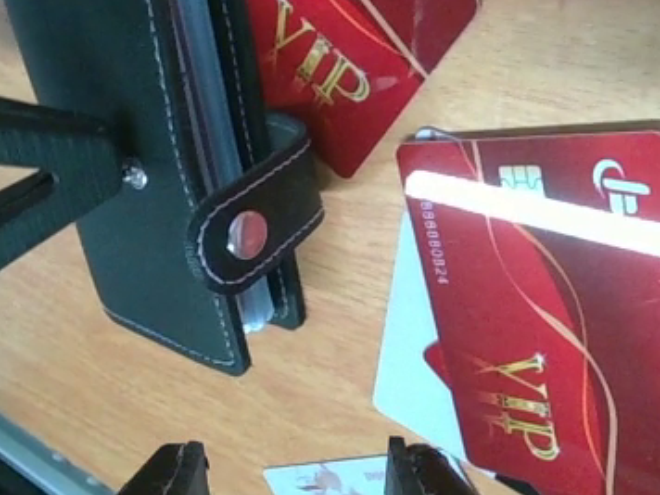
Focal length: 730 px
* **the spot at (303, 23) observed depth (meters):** 0.152
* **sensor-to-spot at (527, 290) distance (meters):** 0.150
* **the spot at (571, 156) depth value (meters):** 0.131
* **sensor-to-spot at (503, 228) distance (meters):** 0.146
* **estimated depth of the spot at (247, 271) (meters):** 0.150
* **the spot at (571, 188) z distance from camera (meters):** 0.134
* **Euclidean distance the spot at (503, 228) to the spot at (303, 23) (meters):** 0.059
